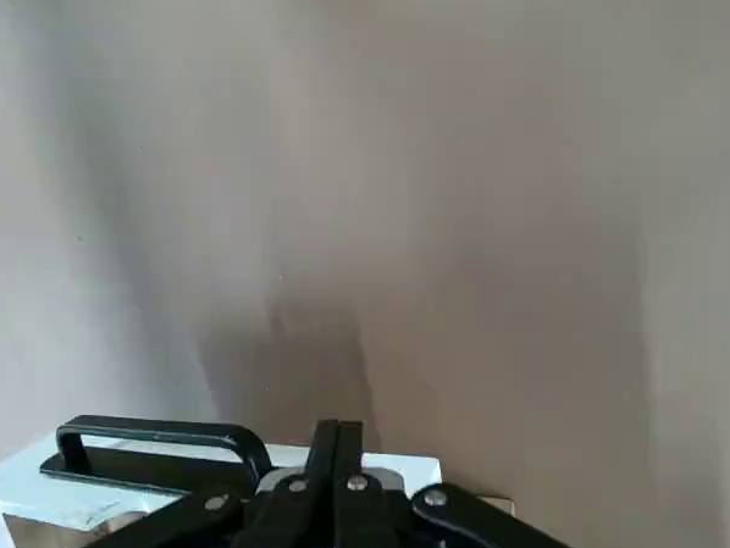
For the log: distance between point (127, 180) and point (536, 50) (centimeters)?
36 centimeters

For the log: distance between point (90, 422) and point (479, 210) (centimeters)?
29 centimeters

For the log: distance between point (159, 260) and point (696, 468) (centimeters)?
46 centimeters

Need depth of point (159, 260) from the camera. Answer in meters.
0.45 meters

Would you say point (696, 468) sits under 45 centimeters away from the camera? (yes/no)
yes

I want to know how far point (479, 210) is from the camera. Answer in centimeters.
31 centimeters

